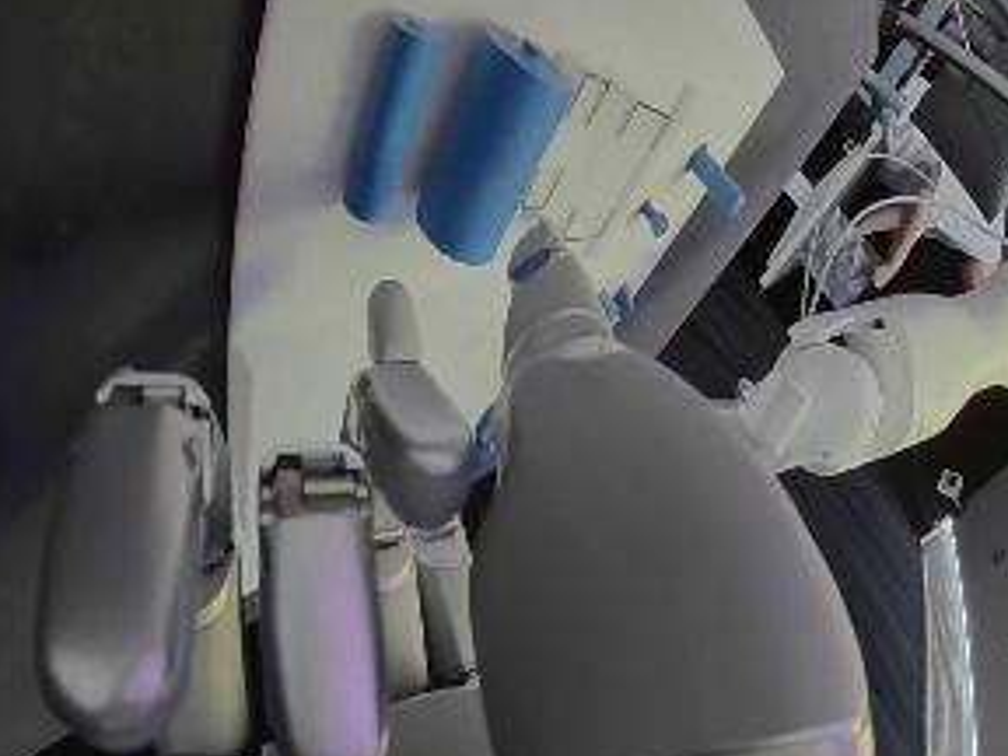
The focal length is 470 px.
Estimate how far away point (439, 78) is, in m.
0.13
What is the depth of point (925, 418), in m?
0.32
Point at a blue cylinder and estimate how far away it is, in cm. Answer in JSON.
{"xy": [512, 103], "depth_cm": 12.8}
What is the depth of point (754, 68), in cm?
27.0
